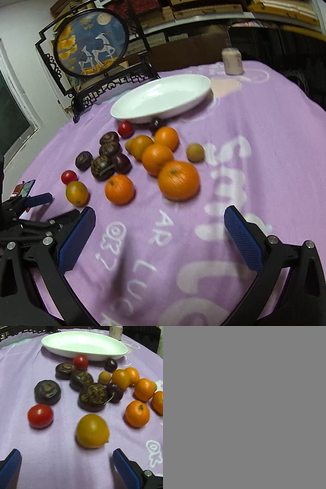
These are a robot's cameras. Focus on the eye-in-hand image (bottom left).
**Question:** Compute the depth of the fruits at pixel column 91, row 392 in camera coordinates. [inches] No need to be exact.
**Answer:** 6 in

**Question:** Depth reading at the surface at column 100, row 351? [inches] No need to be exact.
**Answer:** 12 in

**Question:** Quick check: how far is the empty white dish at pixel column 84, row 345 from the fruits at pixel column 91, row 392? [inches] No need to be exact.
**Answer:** 10 in

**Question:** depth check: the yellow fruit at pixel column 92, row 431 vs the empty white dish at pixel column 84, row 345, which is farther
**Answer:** the empty white dish

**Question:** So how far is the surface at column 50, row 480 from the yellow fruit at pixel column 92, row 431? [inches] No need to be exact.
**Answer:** 3 in

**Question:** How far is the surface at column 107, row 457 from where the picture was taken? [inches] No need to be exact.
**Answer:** 5 in

